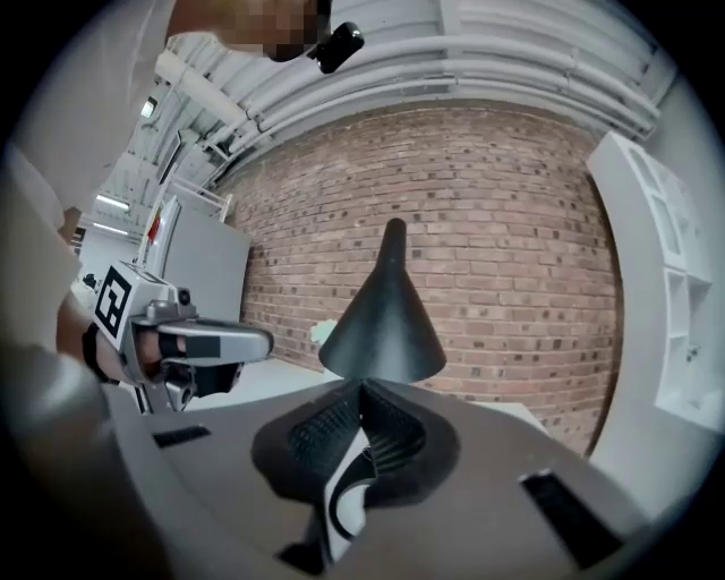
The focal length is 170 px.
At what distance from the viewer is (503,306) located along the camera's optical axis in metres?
0.56

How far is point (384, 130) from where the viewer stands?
86.4cm

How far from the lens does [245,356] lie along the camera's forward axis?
135 mm

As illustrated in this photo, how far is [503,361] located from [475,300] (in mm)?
271

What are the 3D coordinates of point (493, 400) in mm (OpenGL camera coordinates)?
(514, -442, -514)

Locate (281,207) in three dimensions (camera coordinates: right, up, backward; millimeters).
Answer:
(-569, 563, -1051)

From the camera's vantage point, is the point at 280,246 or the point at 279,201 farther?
the point at 279,201

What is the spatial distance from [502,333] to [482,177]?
2.358 ft

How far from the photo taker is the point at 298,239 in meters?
0.95

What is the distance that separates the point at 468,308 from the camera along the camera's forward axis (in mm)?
609

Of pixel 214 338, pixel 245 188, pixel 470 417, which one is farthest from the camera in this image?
pixel 245 188

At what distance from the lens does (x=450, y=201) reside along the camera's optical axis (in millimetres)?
683

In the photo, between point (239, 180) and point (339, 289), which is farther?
point (239, 180)

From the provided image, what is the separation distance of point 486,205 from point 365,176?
0.64 meters

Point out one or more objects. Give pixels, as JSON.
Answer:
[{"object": "cone", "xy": [385, 322]}]

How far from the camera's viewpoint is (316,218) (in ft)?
3.02

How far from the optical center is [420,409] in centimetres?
6.3

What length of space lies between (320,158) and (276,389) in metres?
1.38
